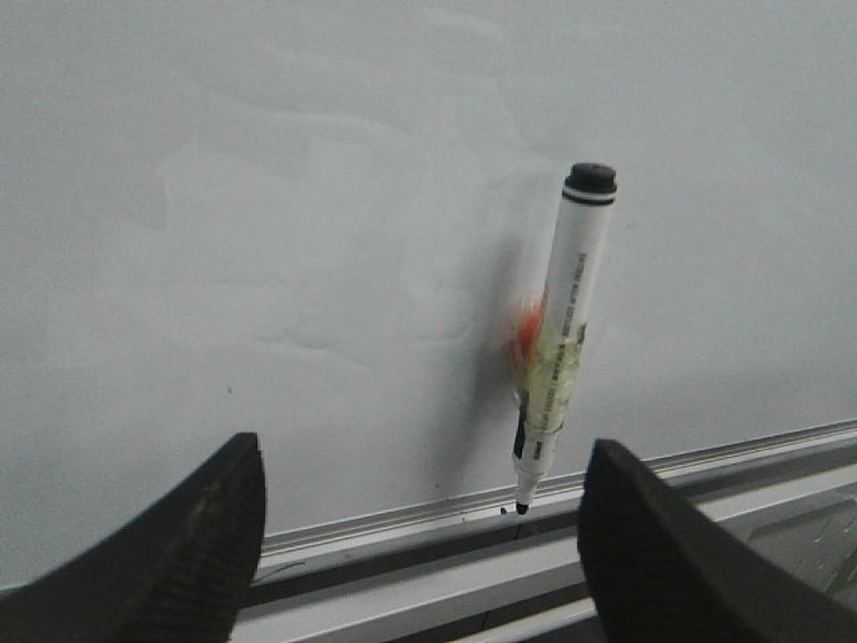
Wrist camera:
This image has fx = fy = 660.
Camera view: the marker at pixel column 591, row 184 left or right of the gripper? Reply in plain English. With the gripper as reference, the marker sits to the right.
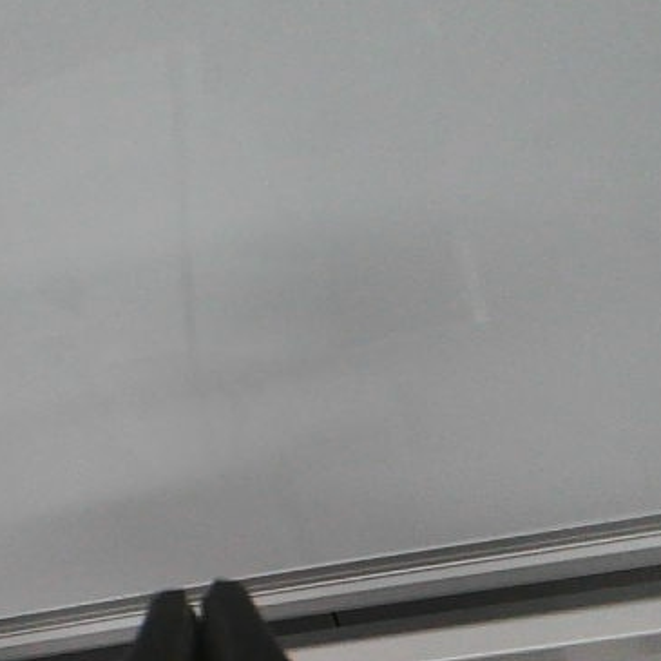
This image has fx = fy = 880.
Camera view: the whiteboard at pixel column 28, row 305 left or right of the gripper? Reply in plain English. With the gripper as reference, the whiteboard sits to the left.
